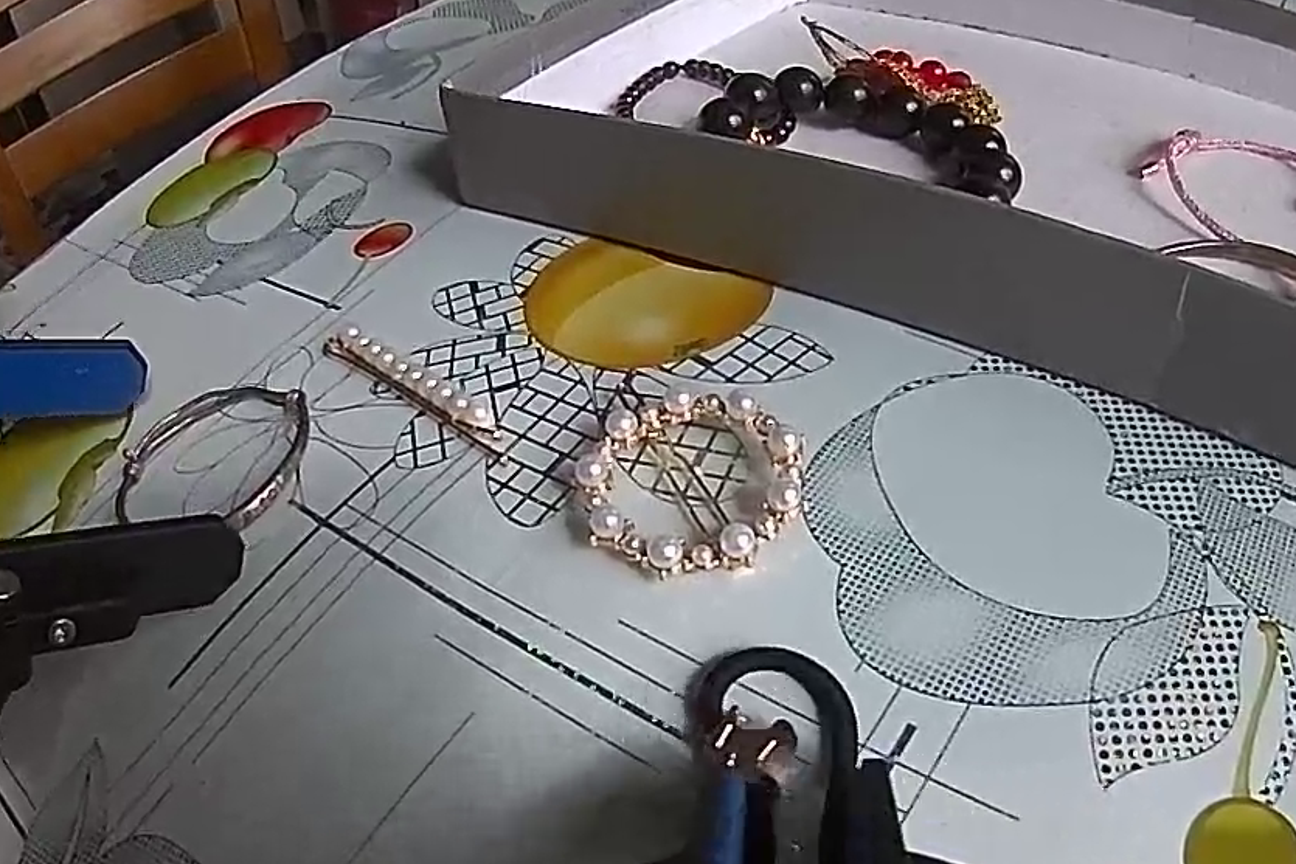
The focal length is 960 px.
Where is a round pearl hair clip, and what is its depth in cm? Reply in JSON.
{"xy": [724, 539], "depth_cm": 15.6}
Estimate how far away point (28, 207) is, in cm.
74.4
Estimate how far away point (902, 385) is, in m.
0.186
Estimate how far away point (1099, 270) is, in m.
0.158
